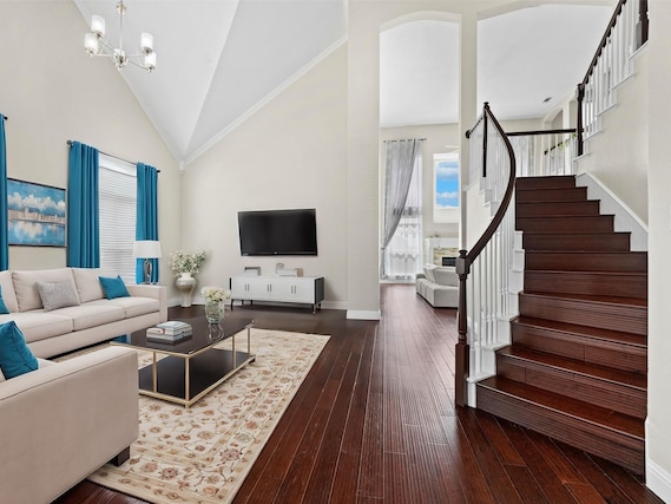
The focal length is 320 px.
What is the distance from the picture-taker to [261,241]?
6122 mm

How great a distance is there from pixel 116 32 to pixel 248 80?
1.98 metres

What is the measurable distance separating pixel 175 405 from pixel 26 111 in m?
4.03

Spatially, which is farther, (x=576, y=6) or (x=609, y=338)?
(x=576, y=6)

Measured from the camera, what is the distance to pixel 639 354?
2.01m

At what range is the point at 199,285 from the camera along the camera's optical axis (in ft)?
21.3

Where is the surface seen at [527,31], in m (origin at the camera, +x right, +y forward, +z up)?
(3.18, 5.46, 3.67)

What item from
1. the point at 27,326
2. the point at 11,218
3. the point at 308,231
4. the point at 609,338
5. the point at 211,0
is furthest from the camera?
the point at 308,231

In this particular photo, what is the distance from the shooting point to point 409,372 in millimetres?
2885

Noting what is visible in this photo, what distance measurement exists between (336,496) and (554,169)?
20.8ft

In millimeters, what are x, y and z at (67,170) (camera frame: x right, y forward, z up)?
(-3630, 4105, 1102)

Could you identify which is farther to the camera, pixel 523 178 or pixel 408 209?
pixel 408 209

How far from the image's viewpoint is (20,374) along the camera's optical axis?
1.26 meters

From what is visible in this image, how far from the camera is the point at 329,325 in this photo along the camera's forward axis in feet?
15.0

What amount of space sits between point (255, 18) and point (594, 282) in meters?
5.27

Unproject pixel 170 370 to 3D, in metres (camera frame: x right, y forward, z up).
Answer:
(-1.42, 2.65, -1.01)

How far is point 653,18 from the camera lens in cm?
160

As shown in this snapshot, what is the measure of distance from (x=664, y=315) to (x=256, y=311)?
498 cm

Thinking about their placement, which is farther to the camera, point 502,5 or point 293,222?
point 293,222

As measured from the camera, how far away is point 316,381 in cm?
265

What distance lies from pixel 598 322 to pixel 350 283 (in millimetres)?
3101

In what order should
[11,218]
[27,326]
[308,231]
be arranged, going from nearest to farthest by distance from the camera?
1. [27,326]
2. [11,218]
3. [308,231]

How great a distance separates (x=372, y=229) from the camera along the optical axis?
4.97 metres
